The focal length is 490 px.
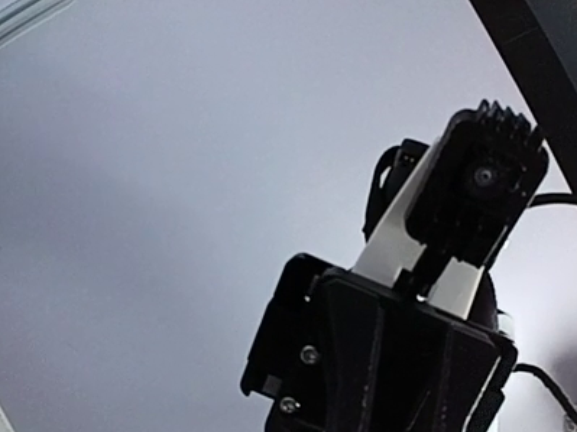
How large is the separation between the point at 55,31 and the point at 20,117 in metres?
0.126

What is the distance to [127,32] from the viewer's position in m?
0.612

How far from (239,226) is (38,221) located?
0.864 ft

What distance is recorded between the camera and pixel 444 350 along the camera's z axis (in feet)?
0.502

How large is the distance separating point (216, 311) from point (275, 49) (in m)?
0.364

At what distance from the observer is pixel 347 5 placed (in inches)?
27.25

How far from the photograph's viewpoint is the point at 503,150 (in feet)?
0.480

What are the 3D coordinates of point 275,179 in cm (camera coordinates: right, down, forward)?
(-1.7, -4.8, 64.4)

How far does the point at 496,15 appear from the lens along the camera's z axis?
1.933m

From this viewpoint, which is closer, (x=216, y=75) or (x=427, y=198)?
(x=427, y=198)

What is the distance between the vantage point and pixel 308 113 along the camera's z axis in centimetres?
66.3

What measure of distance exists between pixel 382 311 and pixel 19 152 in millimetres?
574

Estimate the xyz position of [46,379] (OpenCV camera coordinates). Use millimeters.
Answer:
(-316, 200, 552)

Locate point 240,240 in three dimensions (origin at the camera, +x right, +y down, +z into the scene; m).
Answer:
(-0.062, 0.031, 0.627)

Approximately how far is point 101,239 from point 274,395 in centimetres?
46.3

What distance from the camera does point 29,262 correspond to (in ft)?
1.841

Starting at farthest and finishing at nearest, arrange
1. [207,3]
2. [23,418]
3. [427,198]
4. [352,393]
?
[207,3], [23,418], [427,198], [352,393]

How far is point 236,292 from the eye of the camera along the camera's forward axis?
619mm

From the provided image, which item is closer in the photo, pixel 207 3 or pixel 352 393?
pixel 352 393

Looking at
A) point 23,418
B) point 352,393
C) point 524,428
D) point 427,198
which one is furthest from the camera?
point 524,428

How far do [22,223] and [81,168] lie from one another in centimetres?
10.4

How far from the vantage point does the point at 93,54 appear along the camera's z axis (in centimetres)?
60.0

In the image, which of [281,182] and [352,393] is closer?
[352,393]
